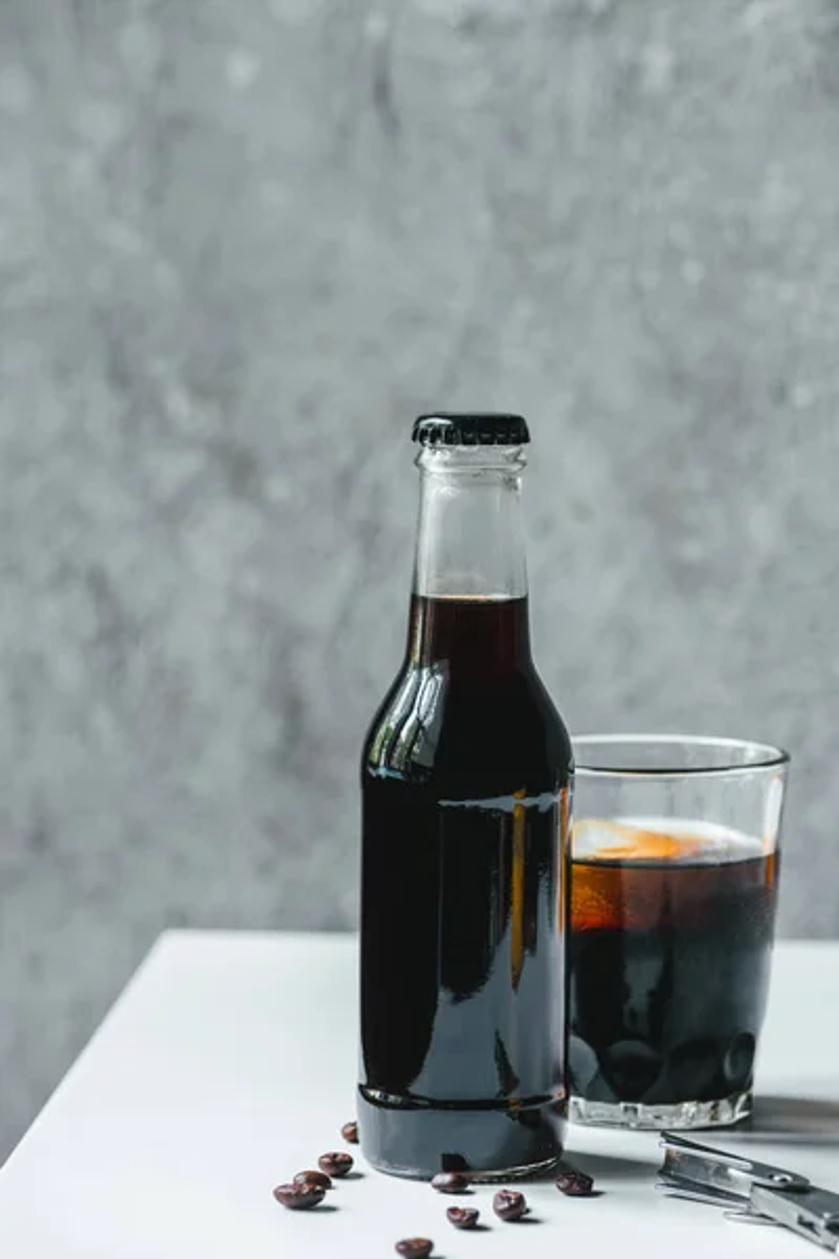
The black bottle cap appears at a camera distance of 832 mm.
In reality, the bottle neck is 31 mm wide.
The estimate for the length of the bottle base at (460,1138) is 57 mm.
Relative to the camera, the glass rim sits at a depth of 897 mm.
